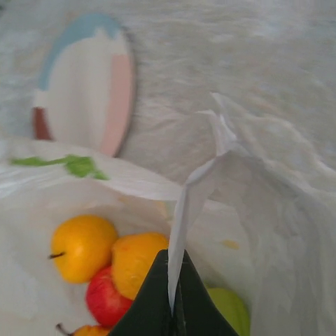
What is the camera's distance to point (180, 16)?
297mm

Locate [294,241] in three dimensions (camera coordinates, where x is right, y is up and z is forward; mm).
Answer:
(101, -58, 216)

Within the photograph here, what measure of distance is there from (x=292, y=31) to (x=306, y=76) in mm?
40

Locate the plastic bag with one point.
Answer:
(30, 182)

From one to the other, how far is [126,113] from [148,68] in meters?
0.06

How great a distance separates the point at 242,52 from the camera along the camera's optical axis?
25.0 centimetres

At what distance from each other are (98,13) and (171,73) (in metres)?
0.18

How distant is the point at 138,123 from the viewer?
0.33 metres

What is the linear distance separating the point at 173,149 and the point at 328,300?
18.9 cm

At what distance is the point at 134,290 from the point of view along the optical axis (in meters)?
0.25

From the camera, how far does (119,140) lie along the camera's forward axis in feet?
1.12

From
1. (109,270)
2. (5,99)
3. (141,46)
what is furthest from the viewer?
(5,99)

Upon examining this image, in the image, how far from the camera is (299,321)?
0.685 feet

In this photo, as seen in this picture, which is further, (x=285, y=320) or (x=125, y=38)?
(x=125, y=38)

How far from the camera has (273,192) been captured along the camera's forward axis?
0.23 metres

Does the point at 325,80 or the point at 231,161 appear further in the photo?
the point at 231,161

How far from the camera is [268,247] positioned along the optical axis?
229 millimetres

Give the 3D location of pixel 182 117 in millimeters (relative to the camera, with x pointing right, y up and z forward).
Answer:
(15, 53, 290)
